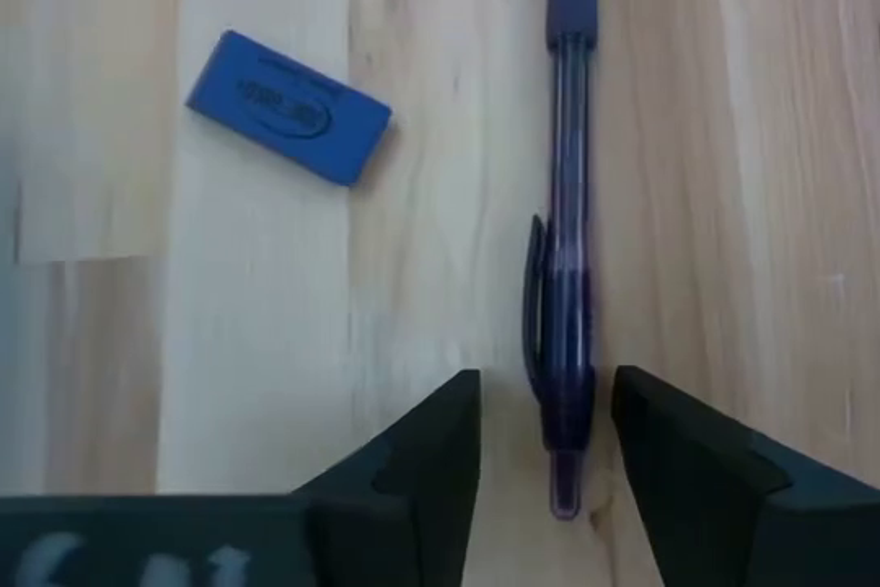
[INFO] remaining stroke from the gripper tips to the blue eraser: 28 millimeters
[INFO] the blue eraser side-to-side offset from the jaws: 57 millimeters left
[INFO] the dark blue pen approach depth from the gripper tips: 6 millimeters
